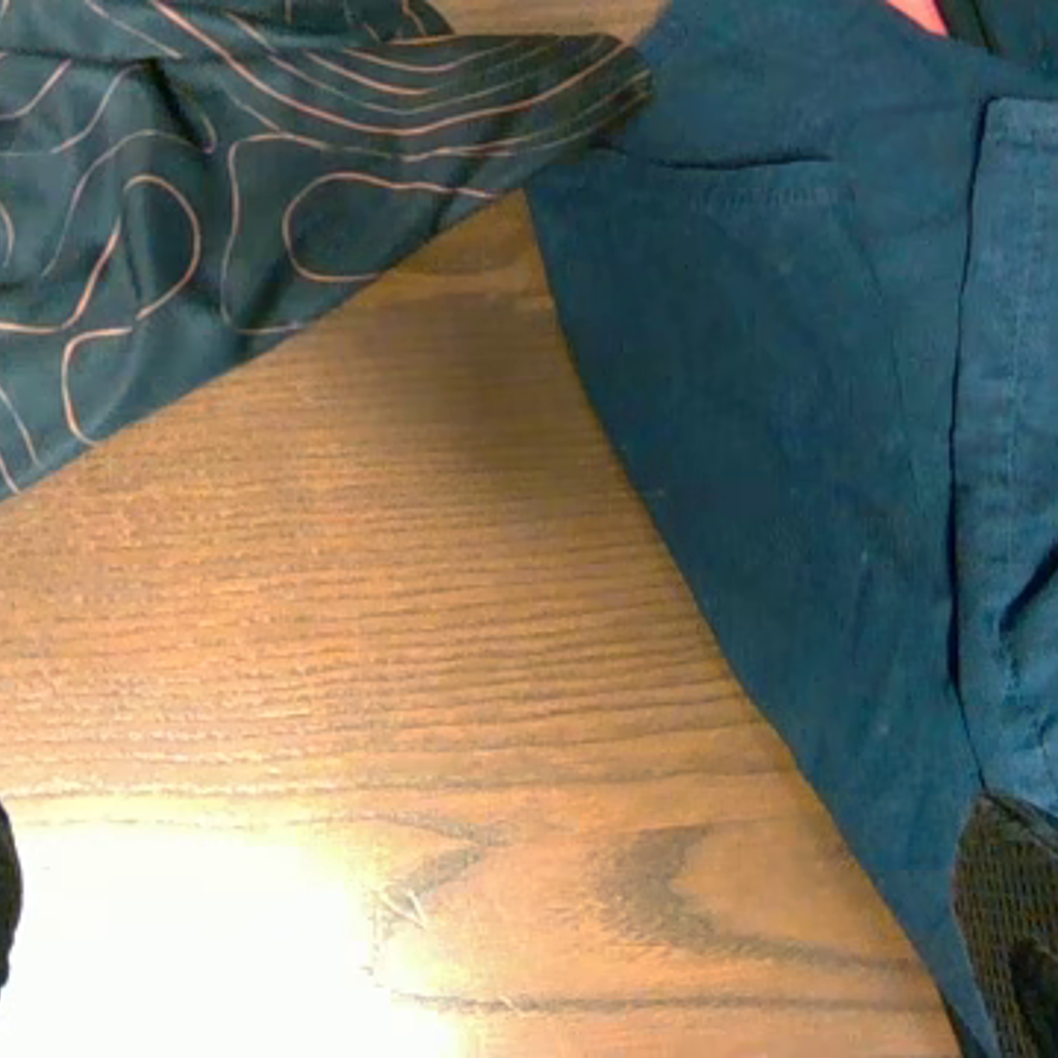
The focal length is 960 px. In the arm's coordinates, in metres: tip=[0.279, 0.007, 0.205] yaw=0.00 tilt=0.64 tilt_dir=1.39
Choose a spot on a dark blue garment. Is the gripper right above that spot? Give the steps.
Dark blue garment: pixel (971, 298)
Spot straight below the gripper: (391, 768)
Offset right in the picture ≈ 0.198 m
Offset up in the picture ≈ 0.161 m
Picture right, in the arm's axes = (cos(yaw), sin(yaw)) = (cos(0.00), sin(0.00)) = (1.000, 0.000)
Picture up, in the arm's axes = (-sin(yaw), cos(yaw)) = (0.000, 1.000)
Move = offset right × picture right + offset up × picture up = 0.198 × (1.000, 0.000) + 0.161 × (0.000, 1.000) = (0.198, 0.161) m
Goal = tip + move = (0.279, 0.007) + (0.198, 0.161) = (0.477, 0.168) m
Distance to move = √(0.198² + 0.161²) = 0.255 m
Lined up (within 0.02 m)? 0.255 ≥ 0.02, so no
